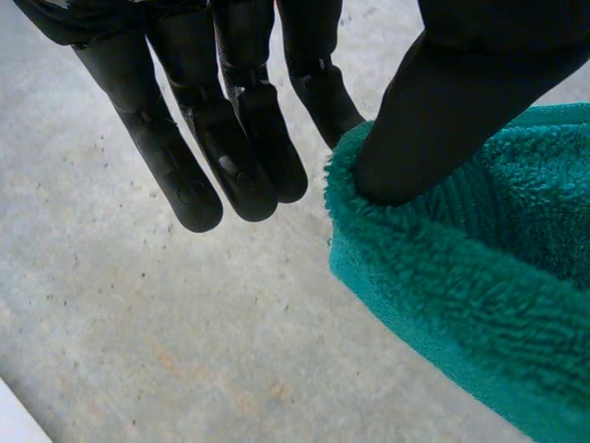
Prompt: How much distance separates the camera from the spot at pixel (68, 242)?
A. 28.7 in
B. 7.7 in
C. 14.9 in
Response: A

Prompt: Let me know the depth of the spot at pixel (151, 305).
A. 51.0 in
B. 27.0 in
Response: B

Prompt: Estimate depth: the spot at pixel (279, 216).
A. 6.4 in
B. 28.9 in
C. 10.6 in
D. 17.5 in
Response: B

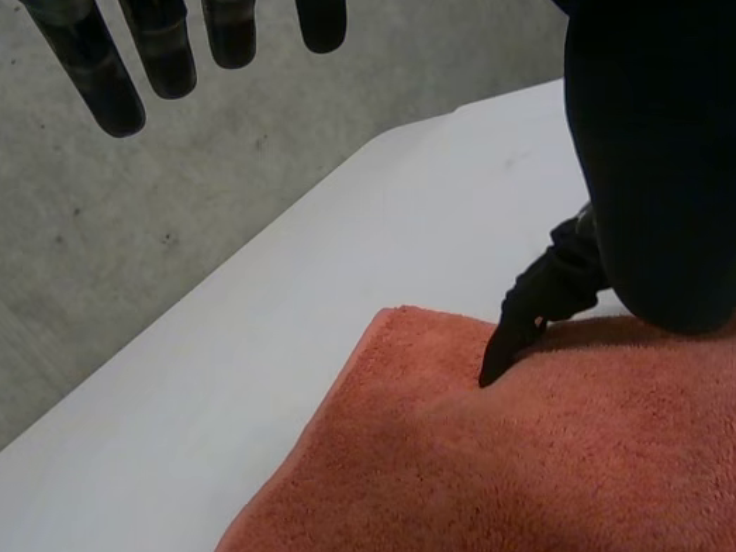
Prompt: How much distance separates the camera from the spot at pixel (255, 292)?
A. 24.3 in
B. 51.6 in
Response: A

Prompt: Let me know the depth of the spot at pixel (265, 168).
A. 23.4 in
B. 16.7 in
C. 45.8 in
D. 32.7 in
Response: D

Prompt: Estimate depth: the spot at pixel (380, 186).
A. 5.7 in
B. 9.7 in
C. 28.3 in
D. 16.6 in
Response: C

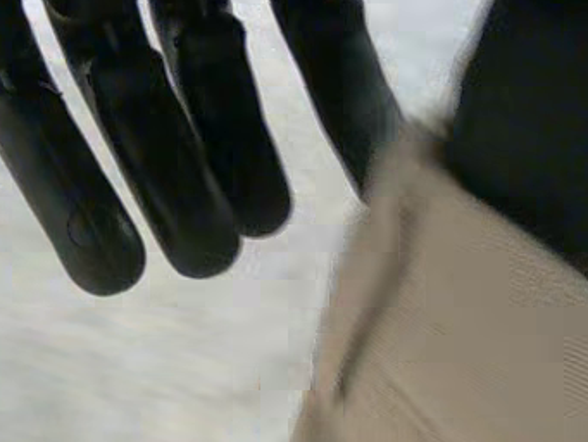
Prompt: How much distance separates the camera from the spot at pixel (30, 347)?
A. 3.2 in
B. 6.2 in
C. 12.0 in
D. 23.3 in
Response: D

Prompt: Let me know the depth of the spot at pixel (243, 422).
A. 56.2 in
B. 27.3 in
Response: B

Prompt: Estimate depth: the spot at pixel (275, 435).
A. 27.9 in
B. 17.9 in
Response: A

